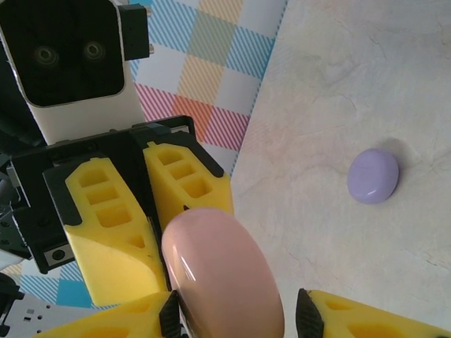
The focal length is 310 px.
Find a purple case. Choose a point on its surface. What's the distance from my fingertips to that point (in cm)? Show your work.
Where the fingertips would meet: pixel (237, 306), depth ~ 9.3 cm
Purple case: pixel (373, 176), depth ~ 25.6 cm
Ahead = object depth - fingertip depth = 25.6 - 9.3 = 16.3 cm
Right of the fingertips ~ 11.6 cm
Down from the fingertips ~ -4.7 cm
Total distance = sqrt(ahead**2 + right**2 + down**2) = sqrt(16.3**2 + 11.6**2 + (-4.7)**2) = 20.6 cm
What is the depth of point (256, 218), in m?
0.523
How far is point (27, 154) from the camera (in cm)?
13.1
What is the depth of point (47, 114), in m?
0.136
